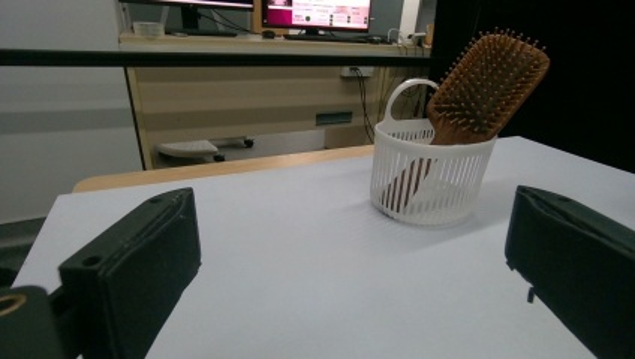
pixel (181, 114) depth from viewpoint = 53.7 inches
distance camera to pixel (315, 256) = 11.6 inches
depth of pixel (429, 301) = 9.9 inches
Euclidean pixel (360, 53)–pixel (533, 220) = 59.1 inches
